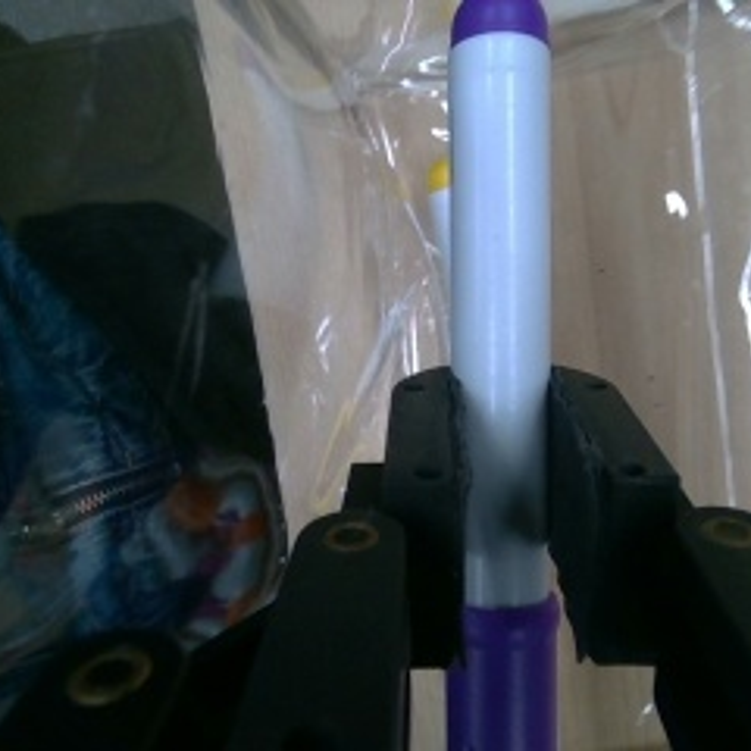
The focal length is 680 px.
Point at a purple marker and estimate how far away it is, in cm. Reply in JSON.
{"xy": [502, 686], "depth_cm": 10.1}
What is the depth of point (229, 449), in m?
0.298
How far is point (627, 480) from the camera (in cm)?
7.5
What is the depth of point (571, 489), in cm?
8.9
